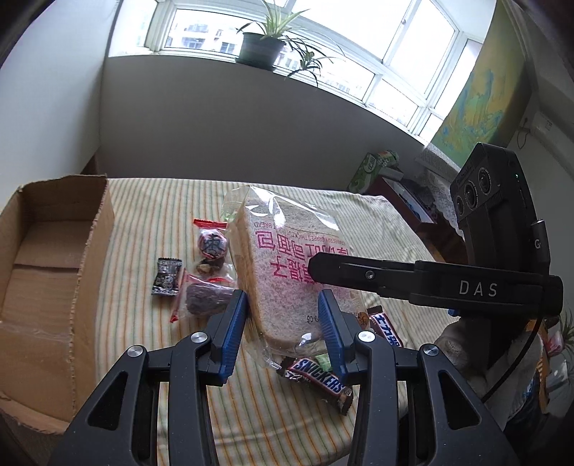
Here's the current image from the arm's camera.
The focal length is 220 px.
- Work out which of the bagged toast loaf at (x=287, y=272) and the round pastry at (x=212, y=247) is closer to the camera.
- The bagged toast loaf is nearer.
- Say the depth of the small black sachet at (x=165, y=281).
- Estimated at 198 millimetres.
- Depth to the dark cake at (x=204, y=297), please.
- Its depth is about 179 millimetres.
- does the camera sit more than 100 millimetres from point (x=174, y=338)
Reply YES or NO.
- YES.
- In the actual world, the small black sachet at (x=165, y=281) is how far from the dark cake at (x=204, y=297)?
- Around 54 millimetres.
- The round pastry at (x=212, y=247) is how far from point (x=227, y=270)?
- About 32 millimetres apart.
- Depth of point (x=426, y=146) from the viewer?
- Maybe 990 millimetres.
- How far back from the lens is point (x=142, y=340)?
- Close to 153 millimetres.
